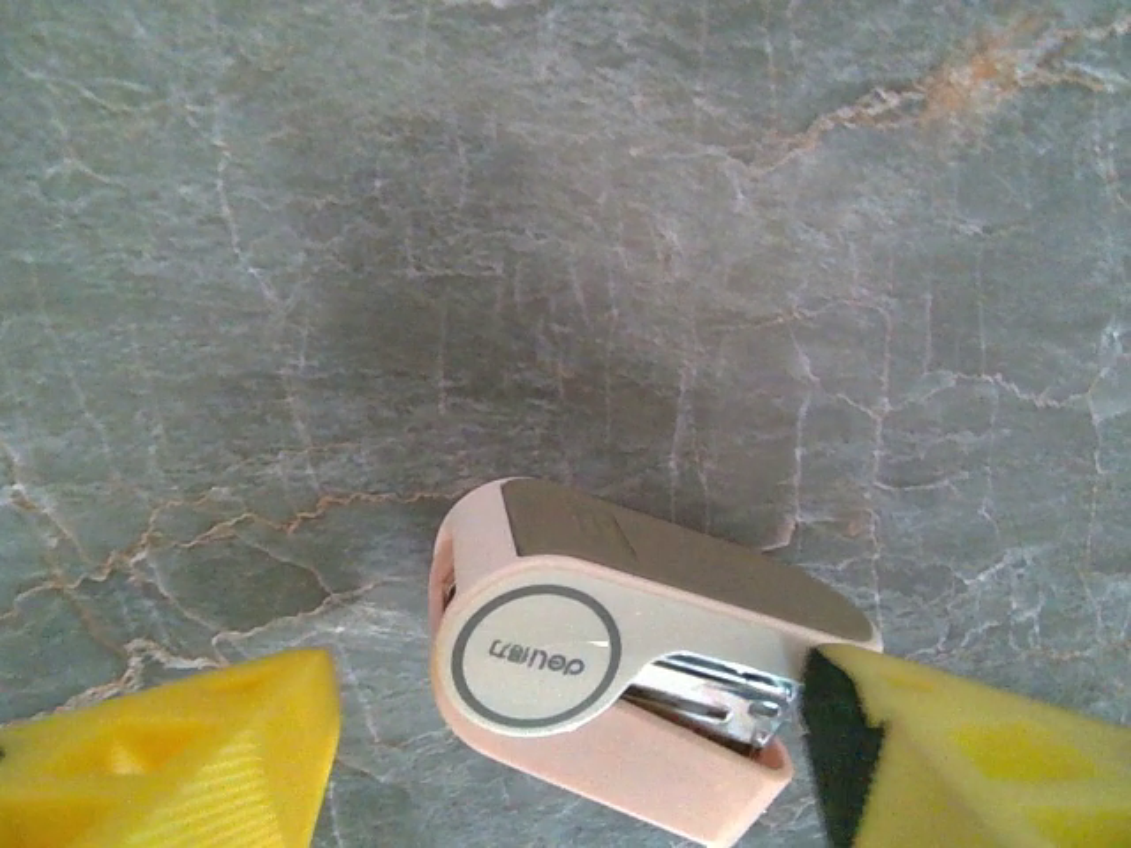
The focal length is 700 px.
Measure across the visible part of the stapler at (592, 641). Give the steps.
Physical span ≈ 5.5 cm
Edge pixels: (431, 576), (786, 721)
Apparent span = sqrt((786 - 431)^2 + (721 - 576)^2) = 383 px
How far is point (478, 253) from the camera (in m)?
0.10
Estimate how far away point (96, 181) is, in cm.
8.6
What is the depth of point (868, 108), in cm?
10.1
